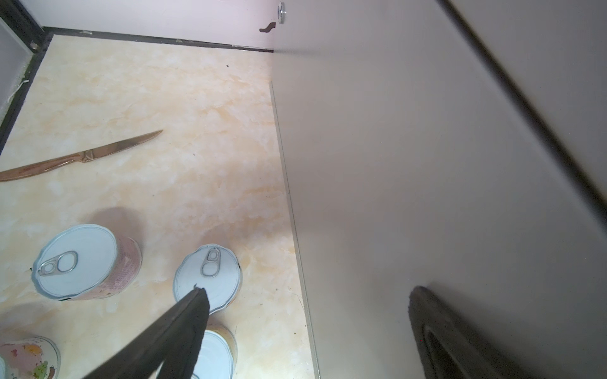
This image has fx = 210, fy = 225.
Input: Which side would I find the knife on relative to my fingers, left or right?
Output: left
Input: Compute the distance from the fingertips to the can located at (87, 265).
Output: 0.281m
Input: Still short of the knife after the jaws advance 0.1m straight ahead? (Y/N)
Output: Y
